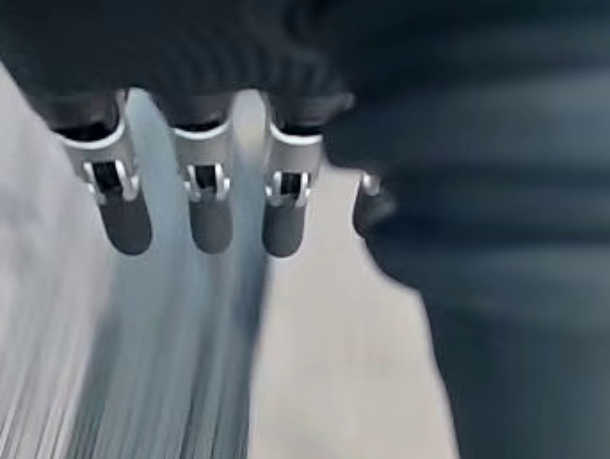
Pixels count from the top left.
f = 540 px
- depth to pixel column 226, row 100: 0.145 m
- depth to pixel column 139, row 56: 0.084 m
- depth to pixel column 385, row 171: 0.073 m
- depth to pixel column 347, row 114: 0.074 m
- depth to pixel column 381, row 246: 0.077 m
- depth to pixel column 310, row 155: 0.156 m
